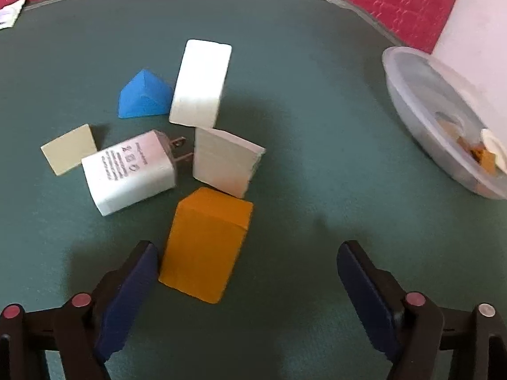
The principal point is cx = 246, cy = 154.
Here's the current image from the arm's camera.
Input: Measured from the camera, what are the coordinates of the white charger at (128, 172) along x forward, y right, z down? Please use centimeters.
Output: (12.2, -5.8, 0.2)
